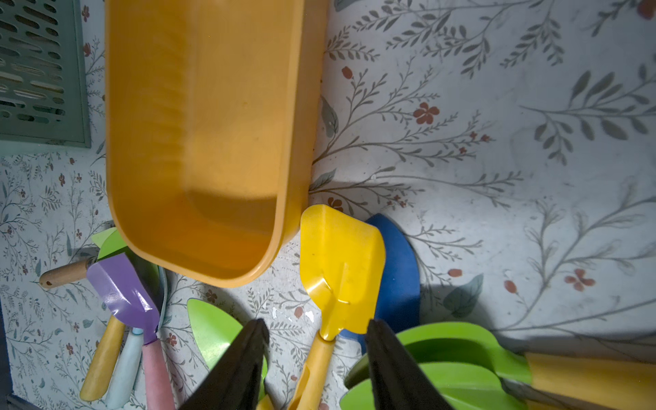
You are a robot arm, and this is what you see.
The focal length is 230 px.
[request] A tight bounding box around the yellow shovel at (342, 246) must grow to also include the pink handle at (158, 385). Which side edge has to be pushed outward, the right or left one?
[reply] Left
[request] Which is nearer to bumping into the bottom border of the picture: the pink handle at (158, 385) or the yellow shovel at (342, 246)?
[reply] The pink handle
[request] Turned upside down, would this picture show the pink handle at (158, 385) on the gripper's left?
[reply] No
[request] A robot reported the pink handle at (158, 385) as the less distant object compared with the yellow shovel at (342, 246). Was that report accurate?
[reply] No
